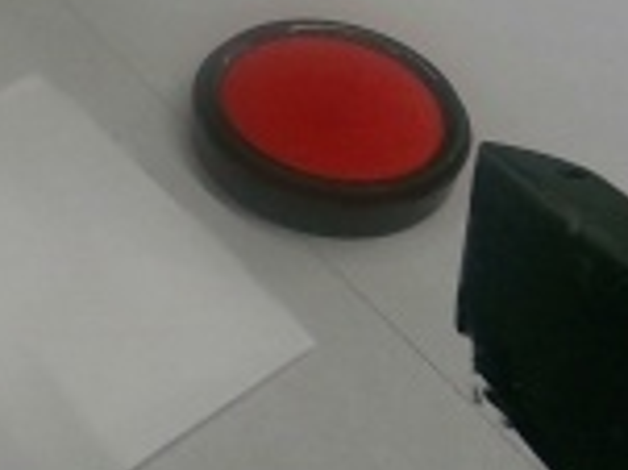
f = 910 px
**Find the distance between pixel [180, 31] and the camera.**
257 millimeters

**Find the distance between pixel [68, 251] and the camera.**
196 millimeters

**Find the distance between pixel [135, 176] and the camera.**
215 millimeters

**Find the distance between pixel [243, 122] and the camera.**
217 millimeters

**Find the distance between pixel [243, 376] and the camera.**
185 millimeters

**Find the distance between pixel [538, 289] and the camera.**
81 millimeters

